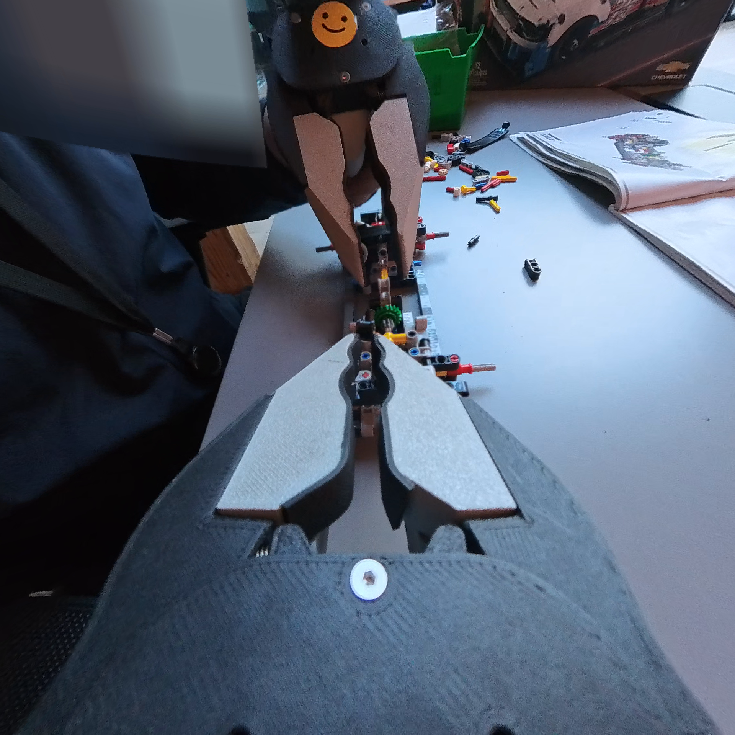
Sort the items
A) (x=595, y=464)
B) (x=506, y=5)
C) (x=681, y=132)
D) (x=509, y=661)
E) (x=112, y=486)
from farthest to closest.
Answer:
(x=506, y=5)
(x=681, y=132)
(x=112, y=486)
(x=595, y=464)
(x=509, y=661)

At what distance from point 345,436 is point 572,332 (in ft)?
0.718

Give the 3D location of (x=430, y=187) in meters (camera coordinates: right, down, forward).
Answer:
(0.084, -0.241, 0.412)

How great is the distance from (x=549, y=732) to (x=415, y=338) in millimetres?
185

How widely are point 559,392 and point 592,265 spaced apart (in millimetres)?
147

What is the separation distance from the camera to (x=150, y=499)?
260 mm

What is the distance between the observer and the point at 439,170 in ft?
1.412

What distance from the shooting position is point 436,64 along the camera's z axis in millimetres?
470

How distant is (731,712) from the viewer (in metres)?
0.110

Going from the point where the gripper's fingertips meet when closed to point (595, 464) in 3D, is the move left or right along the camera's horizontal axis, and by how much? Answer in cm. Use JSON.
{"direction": "right", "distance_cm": 12.5}

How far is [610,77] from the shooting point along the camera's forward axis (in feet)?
1.831

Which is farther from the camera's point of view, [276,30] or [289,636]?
[276,30]

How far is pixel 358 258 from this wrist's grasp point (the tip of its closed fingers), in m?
0.060

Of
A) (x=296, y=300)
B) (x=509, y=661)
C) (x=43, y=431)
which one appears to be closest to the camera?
(x=509, y=661)

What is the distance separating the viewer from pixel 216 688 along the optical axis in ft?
0.129

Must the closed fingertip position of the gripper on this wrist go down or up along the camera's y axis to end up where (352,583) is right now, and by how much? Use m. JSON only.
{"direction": "down", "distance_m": 0.049}

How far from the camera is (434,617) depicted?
4.6 centimetres

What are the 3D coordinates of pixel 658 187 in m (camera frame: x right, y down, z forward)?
(0.281, -0.174, 0.298)

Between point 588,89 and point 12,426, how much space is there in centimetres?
91.9

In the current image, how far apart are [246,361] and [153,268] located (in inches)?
4.77

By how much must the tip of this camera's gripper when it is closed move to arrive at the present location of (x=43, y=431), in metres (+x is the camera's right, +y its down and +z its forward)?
(-0.201, 0.054, 0.039)

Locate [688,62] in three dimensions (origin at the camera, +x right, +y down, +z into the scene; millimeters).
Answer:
(523, -496, 502)

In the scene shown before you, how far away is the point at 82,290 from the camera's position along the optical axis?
0.691ft

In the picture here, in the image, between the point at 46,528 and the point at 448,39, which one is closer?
the point at 46,528

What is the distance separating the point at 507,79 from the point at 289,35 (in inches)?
27.25

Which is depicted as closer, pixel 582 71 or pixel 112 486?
pixel 112 486

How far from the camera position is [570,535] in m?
0.060
